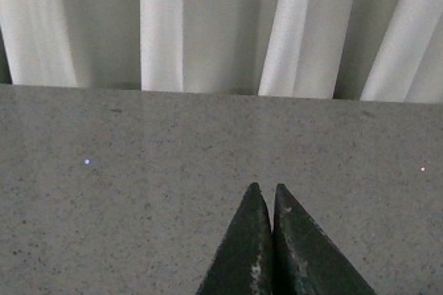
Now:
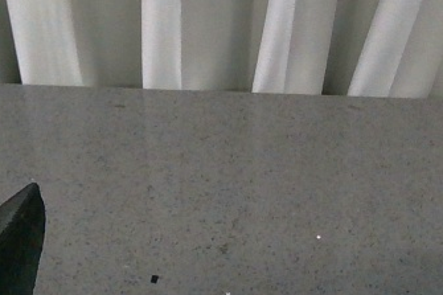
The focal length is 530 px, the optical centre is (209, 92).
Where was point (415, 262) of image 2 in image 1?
out of view
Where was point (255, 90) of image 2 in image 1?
[262, 93]
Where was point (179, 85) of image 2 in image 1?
[180, 87]
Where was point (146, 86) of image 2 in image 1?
[144, 88]
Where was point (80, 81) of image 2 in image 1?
[73, 81]
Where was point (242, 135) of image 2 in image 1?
[247, 145]
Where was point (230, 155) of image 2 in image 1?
[234, 168]
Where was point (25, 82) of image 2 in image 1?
[15, 82]
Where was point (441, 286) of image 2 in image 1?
out of view
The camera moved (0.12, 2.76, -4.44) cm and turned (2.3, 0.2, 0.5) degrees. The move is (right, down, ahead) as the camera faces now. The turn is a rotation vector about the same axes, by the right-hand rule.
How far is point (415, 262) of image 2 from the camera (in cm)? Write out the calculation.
Same point in image 1: out of view, so can't triangulate
Depth by eye: about 43.4 cm
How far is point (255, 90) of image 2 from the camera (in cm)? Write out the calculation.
Same point in image 1: (262, 93)
Lens distortion: small
With the camera's turn undone = (262, 93) rotated by (-2.3, -0.2, -0.5) degrees = (260, 114)
Shift in y = 114 - 90 = 24 px
Pixels from centre = 114 - 92 = 22 px
Depth = (focal length * move down - pixels from centre * move ahead) / shift = (530 * 2.76 - 22 * (-4.44)) / 24 = (1462.8 - (-97.68)) / 24 = 1560.48 / 24 = 65.0 cm
